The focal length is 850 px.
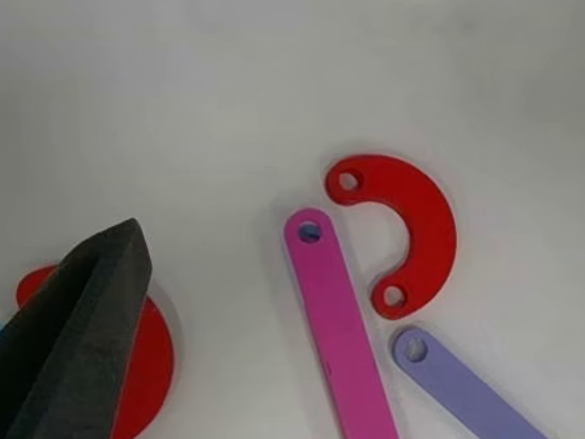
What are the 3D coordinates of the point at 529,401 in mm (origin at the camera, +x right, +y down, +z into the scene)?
(100, 77, 342)

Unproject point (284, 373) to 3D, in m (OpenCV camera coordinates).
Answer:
(-0.002, 0.061, 0.335)

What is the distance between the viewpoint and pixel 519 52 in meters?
0.371

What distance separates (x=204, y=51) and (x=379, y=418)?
6.46 inches

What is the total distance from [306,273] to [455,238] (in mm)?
65

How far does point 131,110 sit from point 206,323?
0.089m

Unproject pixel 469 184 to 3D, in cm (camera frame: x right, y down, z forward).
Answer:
(7.7, -1.5, 35.7)

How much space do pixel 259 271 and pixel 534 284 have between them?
0.117 metres

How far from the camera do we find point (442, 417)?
13.30 inches

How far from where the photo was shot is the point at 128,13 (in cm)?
35.7

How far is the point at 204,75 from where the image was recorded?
35.5 cm

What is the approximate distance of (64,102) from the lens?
1.139ft

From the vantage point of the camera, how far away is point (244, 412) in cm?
33.1

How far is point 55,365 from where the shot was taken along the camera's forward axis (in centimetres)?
9.8

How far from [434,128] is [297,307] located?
0.097m

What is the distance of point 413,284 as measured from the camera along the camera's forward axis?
1.119 feet

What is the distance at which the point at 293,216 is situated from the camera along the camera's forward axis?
1.107ft

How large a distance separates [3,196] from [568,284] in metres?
0.231
